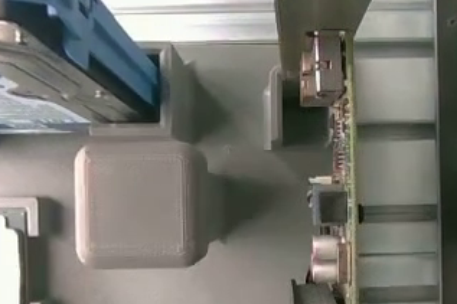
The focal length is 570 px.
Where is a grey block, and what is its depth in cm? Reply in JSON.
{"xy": [146, 193], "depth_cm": 12.9}
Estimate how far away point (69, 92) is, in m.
0.180
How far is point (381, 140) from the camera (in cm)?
27.7
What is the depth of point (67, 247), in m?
0.267
